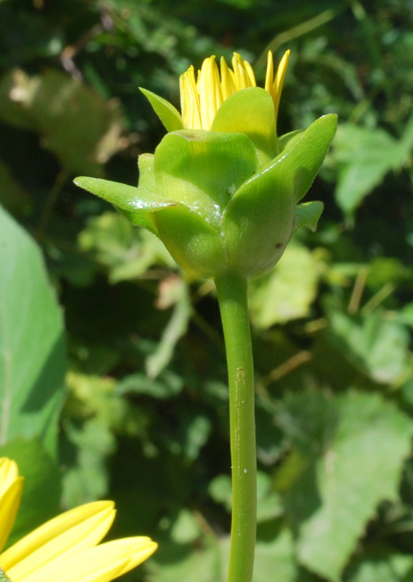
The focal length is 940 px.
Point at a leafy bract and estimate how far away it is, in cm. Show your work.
Pixel: (258, 223)
Edges: (246, 274), (272, 166)
Span in pixels = √((272 - 246)² + (274 - 166)²) = 111 px
Physical span ≈ 1.6 cm
Distance = focal length × physical span / span in pixels = 940 × 1.6 / 111 = 13.5 cm
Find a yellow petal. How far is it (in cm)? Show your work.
Pixel: (209, 92)
Edges: (207, 128), (210, 56)
Span in pixels = √((210 - 207)² + (128 - 56)²) = 72 px
Physical span ≈ 1.1 cm
Distance = focal length × physical span / span in pixels = 940 × 1.1 / 72 = 14.4 cm
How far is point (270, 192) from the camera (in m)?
0.137
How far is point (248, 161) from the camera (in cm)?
13.8
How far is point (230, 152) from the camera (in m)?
0.137
